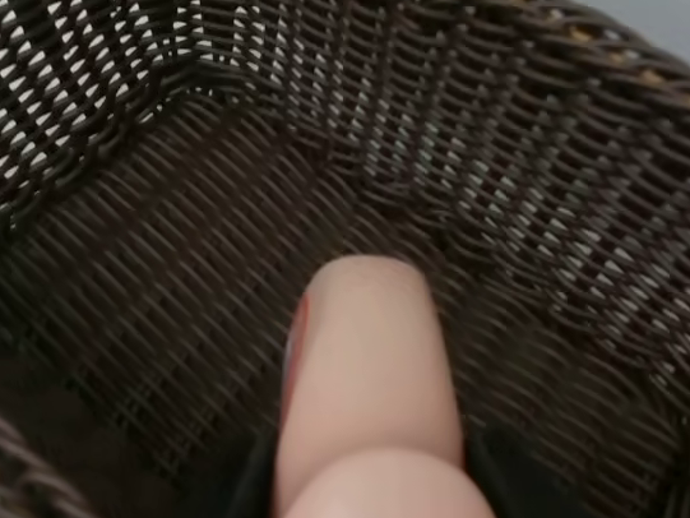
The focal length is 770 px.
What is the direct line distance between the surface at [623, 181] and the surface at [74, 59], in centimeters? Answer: 19.3 cm
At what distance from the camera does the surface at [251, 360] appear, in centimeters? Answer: 27.4 cm
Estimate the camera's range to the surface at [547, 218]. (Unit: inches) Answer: 10.7 in
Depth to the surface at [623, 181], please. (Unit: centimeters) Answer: 24.3 cm
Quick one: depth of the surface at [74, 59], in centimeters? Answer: 27.8 cm
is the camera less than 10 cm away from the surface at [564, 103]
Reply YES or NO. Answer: NO
